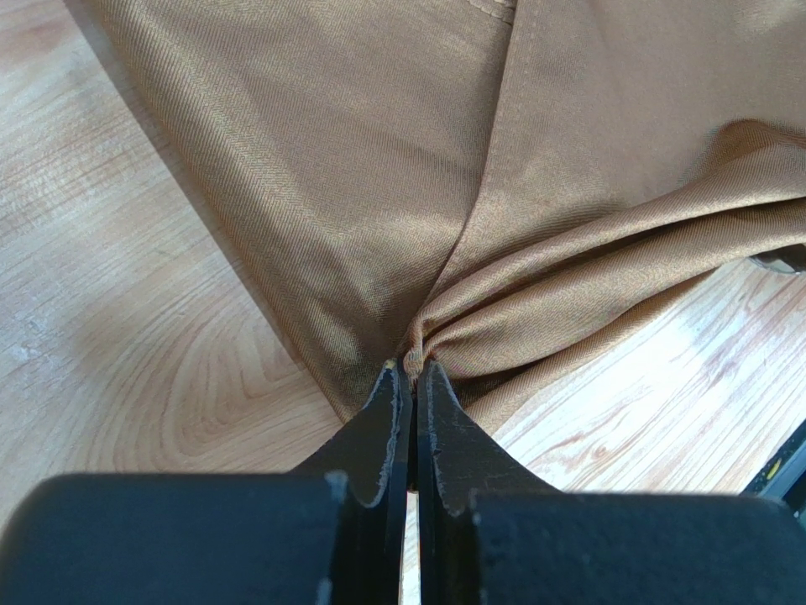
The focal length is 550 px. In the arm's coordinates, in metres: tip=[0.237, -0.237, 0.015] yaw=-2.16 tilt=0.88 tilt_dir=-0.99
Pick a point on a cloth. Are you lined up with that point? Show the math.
Cloth: pixel (486, 166)
Spot straight below the gripper: (403, 372)
Offset right in the picture: about 0.023 m
Offset up in the picture: about 0.059 m
Picture right, in the arm's axes = (cos(yaw), sin(yaw)) = (cos(-2.16), sin(-2.16)) = (-0.556, -0.831)
Picture up, in the arm's axes = (-sin(yaw), cos(yaw)) = (0.831, -0.556)
Move = offset right * picture right + offset up * picture up = 0.023 * (-0.556, -0.831) + 0.059 * (0.831, -0.556) = (0.036, -0.052) m
Target = tip + move = (0.237, -0.237) + (0.036, -0.052) = (0.273, -0.289) m
Distance to move = sqrt(0.036^2 + (-0.052)^2) = 0.063 m
Lined up (within 0.02 m)? 0.063 >= 0.02, so no
